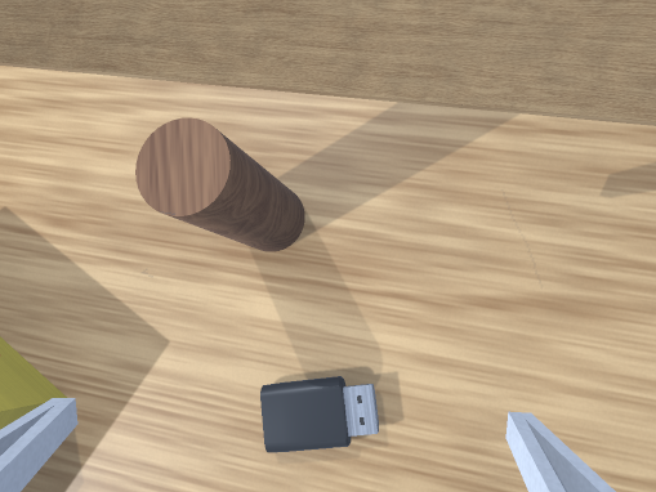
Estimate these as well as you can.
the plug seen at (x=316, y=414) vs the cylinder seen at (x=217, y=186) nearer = cylinder
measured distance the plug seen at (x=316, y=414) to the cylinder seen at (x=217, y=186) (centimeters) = 8
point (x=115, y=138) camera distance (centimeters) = 20
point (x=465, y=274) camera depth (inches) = 7
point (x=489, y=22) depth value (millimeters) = 1118
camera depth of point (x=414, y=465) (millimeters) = 164
